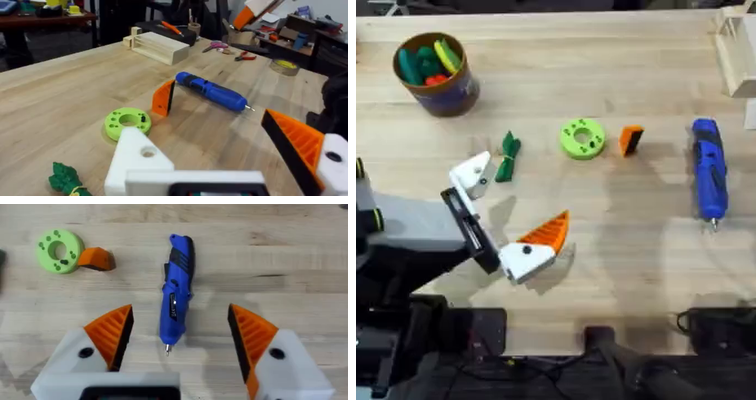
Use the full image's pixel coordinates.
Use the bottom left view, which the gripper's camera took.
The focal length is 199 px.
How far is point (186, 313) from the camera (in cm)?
37.1
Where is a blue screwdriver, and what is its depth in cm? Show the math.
Pixel: (177, 286)
Endpoints: (170, 351), (182, 235)
Span in the image = √((182 − 170)² + (351 − 235)²) = 117 px
Real span ≈ 22.2 cm
Depth = focal length × real span / span in the image = 199 × 22.2 / 117 = 37.8 cm
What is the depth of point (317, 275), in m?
0.380
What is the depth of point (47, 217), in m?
0.406
